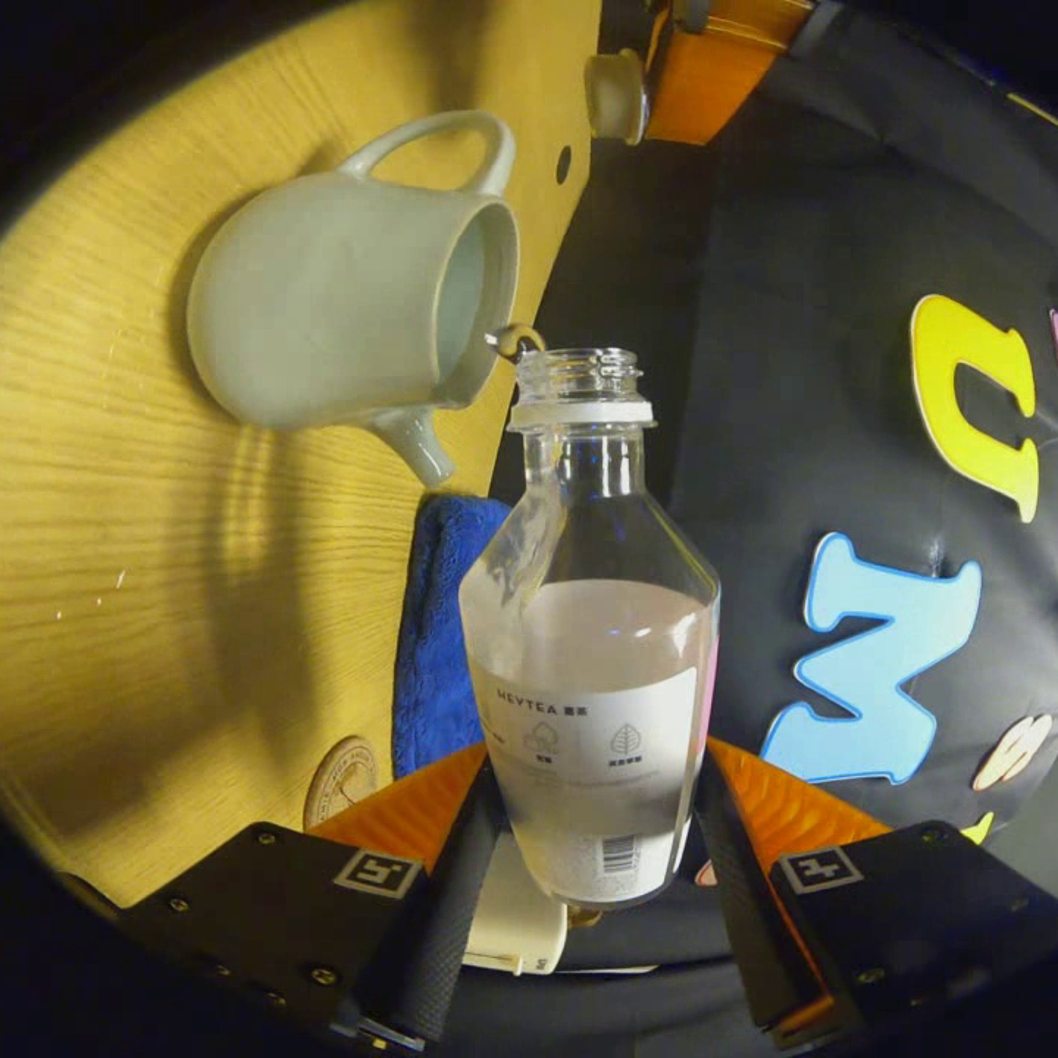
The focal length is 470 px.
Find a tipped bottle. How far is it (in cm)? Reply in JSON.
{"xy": [589, 648], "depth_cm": 8.4}
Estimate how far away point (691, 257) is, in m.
0.408
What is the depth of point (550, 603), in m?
0.088
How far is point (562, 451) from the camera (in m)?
0.092
